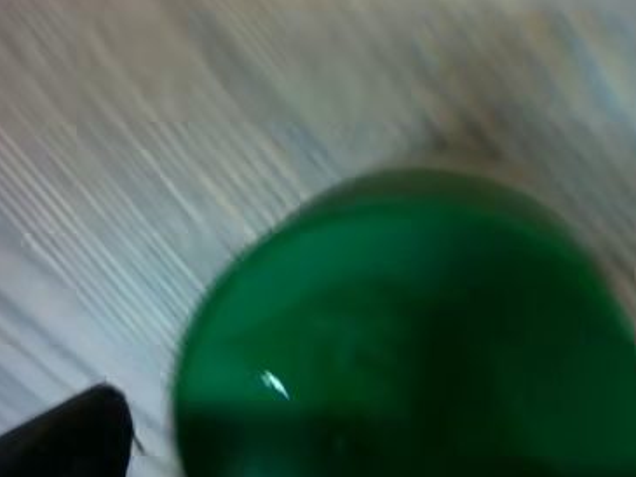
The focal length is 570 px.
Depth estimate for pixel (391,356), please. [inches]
3.0 inches.
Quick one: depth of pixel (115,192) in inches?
7.0 inches.
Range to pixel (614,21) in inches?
5.1 inches.
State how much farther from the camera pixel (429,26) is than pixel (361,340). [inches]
2.5 inches.
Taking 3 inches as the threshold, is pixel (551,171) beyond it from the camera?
Yes.
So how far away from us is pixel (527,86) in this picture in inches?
5.4 inches.
